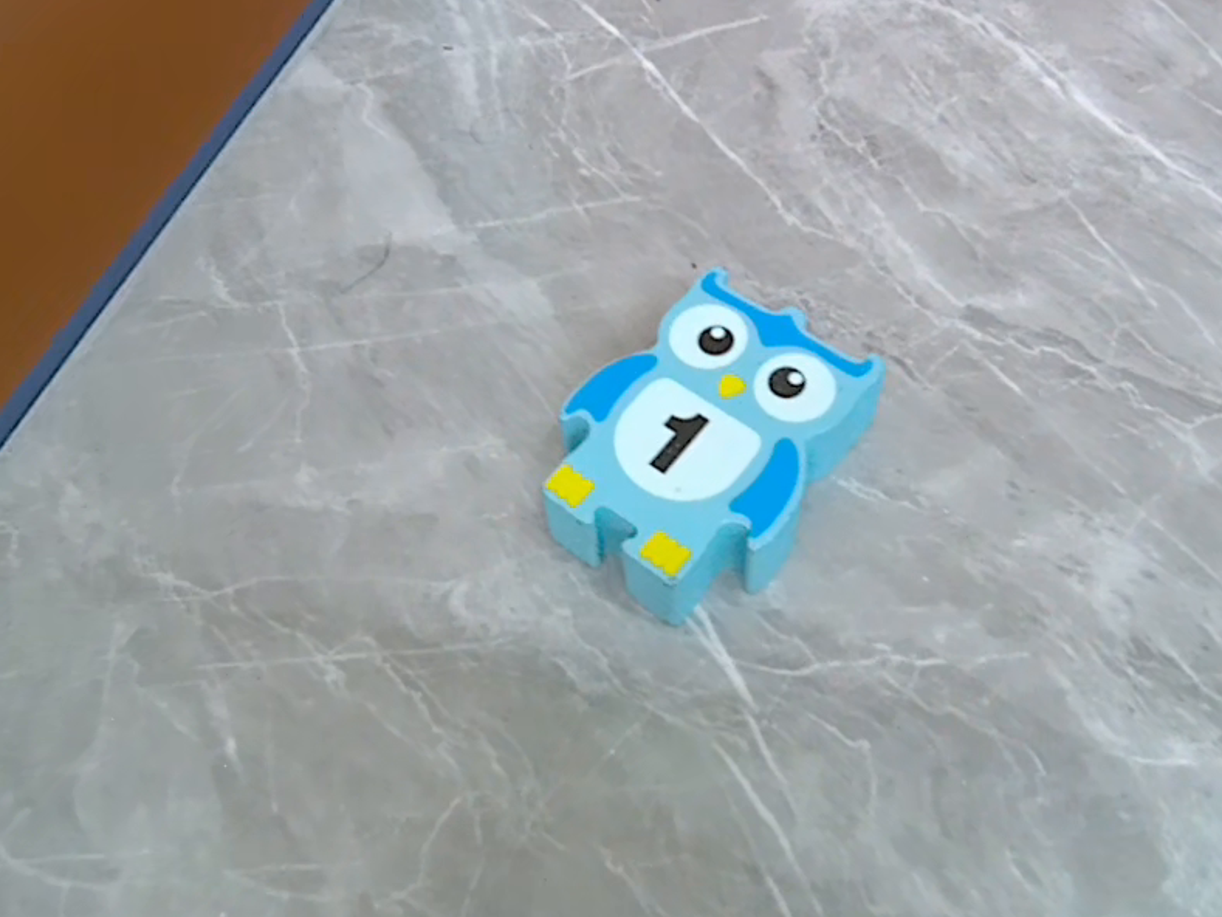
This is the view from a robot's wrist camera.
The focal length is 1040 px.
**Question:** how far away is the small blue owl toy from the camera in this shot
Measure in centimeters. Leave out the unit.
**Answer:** 21.7

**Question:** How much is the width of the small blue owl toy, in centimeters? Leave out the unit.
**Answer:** 5.2

